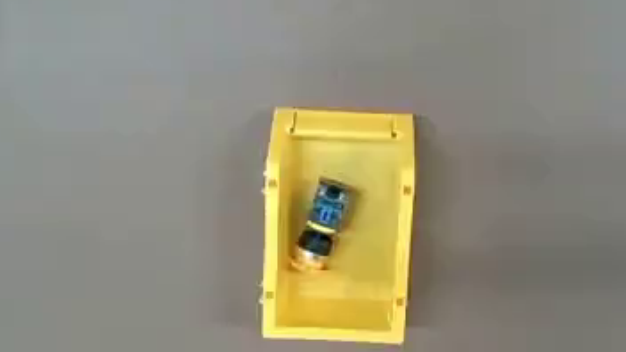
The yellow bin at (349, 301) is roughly 11.3 cm across.
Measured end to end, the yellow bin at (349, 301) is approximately 18.3 cm.
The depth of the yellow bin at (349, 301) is 60.8 cm.
